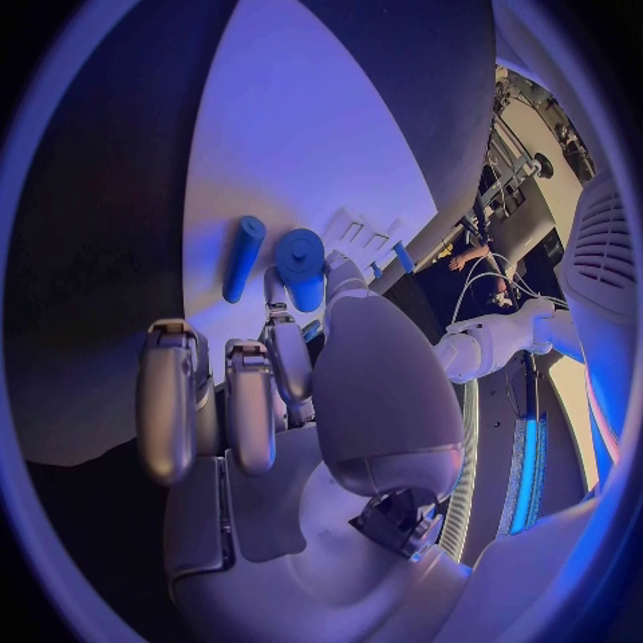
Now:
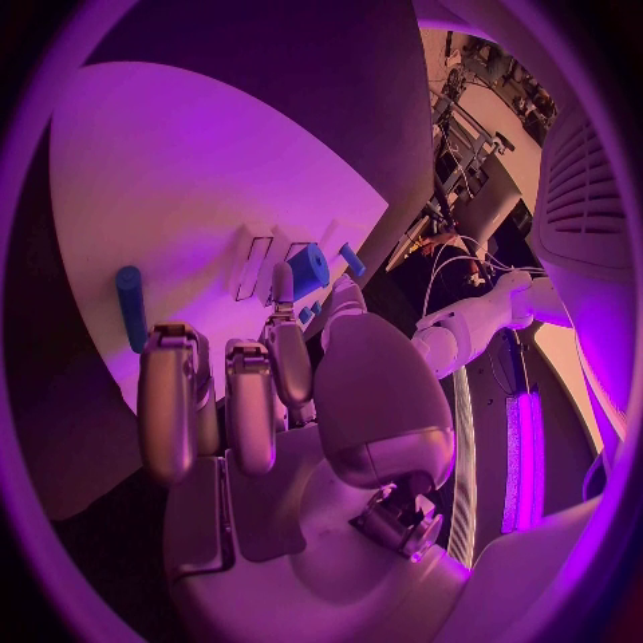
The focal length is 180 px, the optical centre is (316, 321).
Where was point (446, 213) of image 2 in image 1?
[482, 227]
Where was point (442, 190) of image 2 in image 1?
[481, 204]
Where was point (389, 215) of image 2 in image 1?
[435, 220]
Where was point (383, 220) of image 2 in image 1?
[430, 225]
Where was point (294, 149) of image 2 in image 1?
[394, 156]
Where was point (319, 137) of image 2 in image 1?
[412, 150]
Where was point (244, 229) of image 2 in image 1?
[343, 213]
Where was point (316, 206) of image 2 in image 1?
[392, 206]
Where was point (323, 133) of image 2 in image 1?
[415, 147]
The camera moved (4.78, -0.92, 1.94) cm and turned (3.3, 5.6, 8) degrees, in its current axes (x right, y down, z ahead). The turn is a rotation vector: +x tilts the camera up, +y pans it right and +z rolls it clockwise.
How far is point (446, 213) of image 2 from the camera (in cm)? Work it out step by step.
Same point in image 1: (482, 227)
Lens distortion: too large to triangulate
Depth ≈ 60.1 cm
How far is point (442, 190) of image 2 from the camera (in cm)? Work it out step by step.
Same point in image 1: (481, 204)
Lens distortion: too large to triangulate
Depth ≈ 54.7 cm
